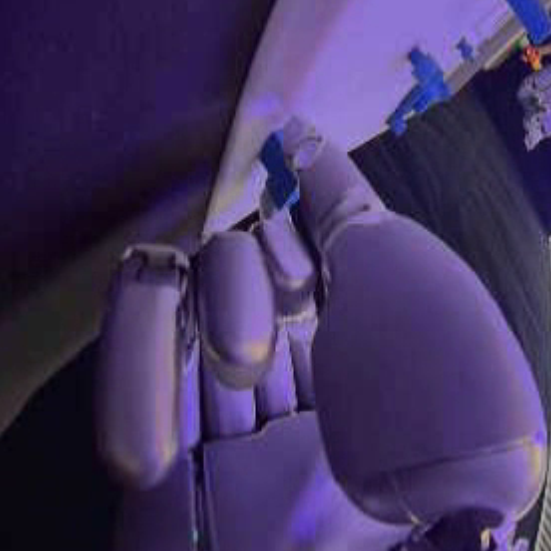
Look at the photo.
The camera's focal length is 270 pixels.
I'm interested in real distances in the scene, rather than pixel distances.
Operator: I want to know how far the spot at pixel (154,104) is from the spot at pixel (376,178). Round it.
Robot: About 90 cm, straight-line.
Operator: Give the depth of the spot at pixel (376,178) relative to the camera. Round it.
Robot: The camera is 86 cm from the spot at pixel (376,178).
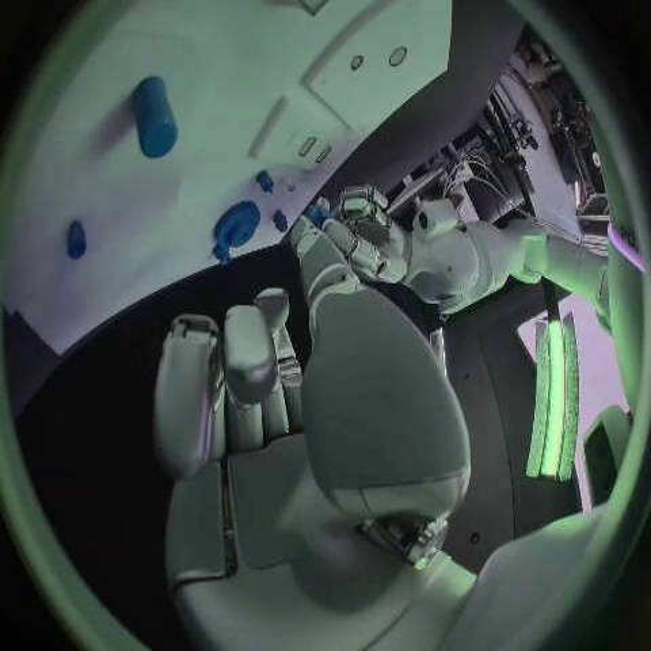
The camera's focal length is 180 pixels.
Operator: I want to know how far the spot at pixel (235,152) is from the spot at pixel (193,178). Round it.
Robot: About 4 cm, straight-line.
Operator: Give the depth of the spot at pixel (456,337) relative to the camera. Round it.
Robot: The camera is 222 cm from the spot at pixel (456,337).
